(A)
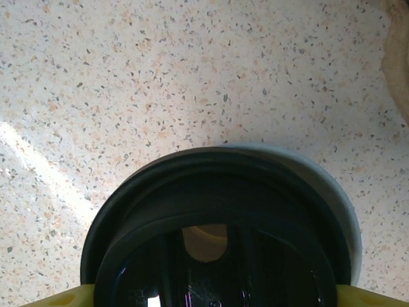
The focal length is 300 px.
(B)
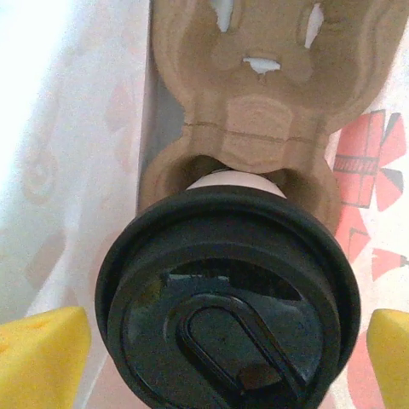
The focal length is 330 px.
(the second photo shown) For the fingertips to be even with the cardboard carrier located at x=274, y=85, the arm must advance 10.7 centimeters.
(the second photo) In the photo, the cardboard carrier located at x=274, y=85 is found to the right of the gripper.
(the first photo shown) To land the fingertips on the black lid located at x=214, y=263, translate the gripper 0.0 centimeters left, 1.5 centimeters up and 0.0 centimeters forward.
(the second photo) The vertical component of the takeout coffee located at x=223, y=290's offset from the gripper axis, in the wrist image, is 1.3 centimeters up.
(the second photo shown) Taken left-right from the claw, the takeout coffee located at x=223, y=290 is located 0.1 centimeters left.
